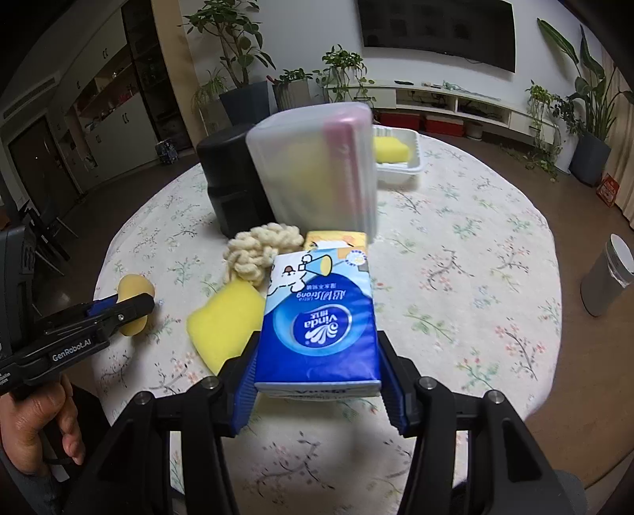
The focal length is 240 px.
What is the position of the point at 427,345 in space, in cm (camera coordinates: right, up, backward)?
(8.2, -5.2, -16.2)

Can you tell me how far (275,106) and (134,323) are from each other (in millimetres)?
2316

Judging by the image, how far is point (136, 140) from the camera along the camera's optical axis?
1964 millimetres

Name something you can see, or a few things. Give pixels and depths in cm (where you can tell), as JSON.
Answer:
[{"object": "blue tissue pack", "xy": [319, 321], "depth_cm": 10.6}, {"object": "yellow sponge", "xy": [390, 149], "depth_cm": 33.2}, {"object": "white tray", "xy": [400, 166]}, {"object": "grey bin", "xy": [608, 273]}]

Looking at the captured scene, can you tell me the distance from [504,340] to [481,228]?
13.8 cm

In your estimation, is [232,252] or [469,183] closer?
[232,252]

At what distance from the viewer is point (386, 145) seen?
336 millimetres

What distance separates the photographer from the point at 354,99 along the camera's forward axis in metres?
1.433

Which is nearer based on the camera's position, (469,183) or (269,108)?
(469,183)

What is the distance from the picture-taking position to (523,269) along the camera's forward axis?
0.186m

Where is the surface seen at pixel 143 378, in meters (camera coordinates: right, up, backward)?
(-0.161, -0.096, -0.167)

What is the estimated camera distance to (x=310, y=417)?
0.465 feet

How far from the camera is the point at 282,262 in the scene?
133 mm

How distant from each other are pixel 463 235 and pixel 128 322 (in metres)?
0.331

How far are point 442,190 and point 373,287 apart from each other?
0.192 meters

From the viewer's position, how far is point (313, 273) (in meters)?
0.123

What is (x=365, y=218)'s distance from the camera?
0.693ft

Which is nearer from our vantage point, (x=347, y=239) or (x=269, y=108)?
(x=347, y=239)
